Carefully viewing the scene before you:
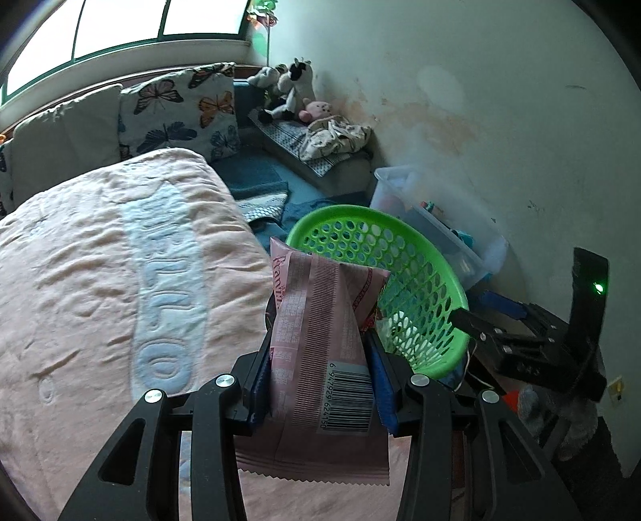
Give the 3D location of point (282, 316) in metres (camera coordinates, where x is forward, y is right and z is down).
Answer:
(0.103, -0.016, 0.018)

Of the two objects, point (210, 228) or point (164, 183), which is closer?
point (210, 228)

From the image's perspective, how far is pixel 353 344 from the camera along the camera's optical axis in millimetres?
100

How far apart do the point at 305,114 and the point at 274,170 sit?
0.307 m

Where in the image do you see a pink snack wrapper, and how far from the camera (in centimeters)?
[316,384], 8.8 centimeters

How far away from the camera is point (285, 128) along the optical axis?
3.325 feet

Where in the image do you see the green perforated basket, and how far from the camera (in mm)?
[400,256], 414 mm

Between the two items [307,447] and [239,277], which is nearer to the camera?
[307,447]

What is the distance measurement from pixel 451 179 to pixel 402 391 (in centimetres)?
91.4

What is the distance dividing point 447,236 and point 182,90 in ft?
3.728

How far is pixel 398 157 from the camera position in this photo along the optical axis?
35.34 inches

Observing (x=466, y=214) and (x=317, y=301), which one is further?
(x=466, y=214)

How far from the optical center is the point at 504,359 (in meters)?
0.124

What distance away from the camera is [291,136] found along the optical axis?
990mm

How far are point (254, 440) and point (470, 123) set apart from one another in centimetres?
96.1

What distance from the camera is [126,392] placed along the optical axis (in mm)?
138

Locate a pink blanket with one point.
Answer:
[100,280]

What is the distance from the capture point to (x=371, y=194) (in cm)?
103.6

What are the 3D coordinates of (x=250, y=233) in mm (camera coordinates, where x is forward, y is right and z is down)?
(303, -88, -50)

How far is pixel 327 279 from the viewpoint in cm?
11.3
